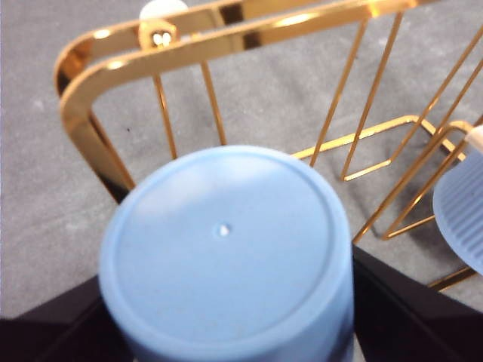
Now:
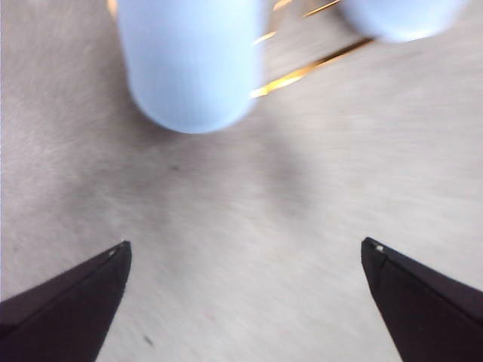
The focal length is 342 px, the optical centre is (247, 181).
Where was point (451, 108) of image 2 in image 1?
out of view
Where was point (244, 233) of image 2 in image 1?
out of view
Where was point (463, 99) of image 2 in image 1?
out of view
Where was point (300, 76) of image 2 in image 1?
hidden
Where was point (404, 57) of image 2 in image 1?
out of view
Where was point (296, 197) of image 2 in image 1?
out of view
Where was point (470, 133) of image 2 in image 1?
out of view
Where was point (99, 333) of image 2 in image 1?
on the gripper
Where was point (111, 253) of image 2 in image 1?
on the gripper
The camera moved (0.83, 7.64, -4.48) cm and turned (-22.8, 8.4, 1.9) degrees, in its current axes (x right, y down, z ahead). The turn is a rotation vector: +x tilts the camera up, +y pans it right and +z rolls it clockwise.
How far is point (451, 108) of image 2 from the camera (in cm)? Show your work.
Same point in image 1: out of view, so can't triangulate
Depth ≈ 29.4 cm
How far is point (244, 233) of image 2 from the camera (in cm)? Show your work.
Same point in image 1: out of view, so can't triangulate
Depth ≈ 25.8 cm
